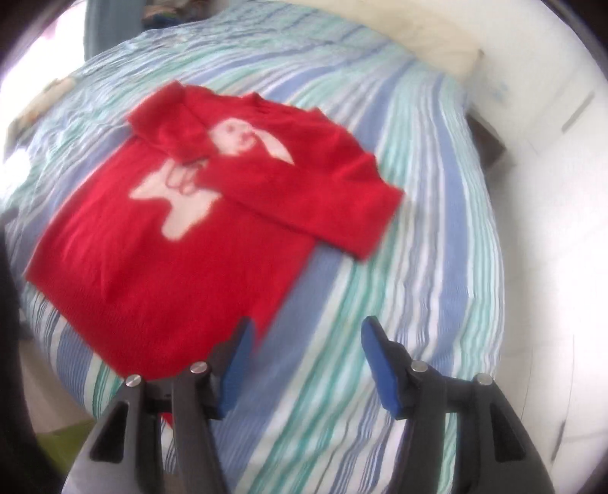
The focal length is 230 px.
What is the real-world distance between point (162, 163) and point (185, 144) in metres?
0.046

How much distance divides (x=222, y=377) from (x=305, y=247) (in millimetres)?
201

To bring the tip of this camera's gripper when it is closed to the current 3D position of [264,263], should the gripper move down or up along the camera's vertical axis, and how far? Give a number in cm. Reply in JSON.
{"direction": "up", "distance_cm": 3.3}

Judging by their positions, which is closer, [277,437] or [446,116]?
[277,437]

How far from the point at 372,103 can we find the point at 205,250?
1.768 feet

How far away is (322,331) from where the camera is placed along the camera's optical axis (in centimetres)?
23.2

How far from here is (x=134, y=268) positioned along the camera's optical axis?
0.198 meters

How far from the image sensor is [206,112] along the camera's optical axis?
1.062 feet

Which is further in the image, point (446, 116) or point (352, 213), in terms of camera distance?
point (446, 116)

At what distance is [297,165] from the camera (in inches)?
12.09

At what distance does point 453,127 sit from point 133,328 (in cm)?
97.7

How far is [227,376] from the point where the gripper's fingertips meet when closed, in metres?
0.063

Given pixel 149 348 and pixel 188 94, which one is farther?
pixel 188 94

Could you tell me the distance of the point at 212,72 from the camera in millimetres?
409

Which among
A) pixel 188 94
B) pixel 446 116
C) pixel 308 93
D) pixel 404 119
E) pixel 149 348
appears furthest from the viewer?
pixel 446 116

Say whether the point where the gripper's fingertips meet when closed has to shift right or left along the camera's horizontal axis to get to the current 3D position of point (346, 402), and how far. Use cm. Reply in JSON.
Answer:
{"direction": "right", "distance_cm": 3.9}

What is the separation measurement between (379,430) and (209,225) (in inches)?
11.66

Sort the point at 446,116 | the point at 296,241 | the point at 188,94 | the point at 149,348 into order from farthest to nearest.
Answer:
the point at 446,116 → the point at 188,94 → the point at 296,241 → the point at 149,348

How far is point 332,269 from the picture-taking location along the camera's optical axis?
0.264 m

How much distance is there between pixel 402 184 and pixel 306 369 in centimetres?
31.7

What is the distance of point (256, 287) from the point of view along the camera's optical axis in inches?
9.11

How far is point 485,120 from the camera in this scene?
104.8 cm

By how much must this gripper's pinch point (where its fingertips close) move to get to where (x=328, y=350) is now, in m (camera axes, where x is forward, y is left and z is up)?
(0.095, -0.020, -0.056)

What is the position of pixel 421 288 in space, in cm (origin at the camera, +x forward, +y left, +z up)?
(28.0, -15.0, -3.8)

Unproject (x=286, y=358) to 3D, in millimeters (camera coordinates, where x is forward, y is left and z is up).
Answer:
(213, 20, -96)

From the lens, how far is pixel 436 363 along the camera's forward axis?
0.793ft

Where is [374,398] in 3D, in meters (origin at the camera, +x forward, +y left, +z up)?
(0.212, -0.073, -0.149)
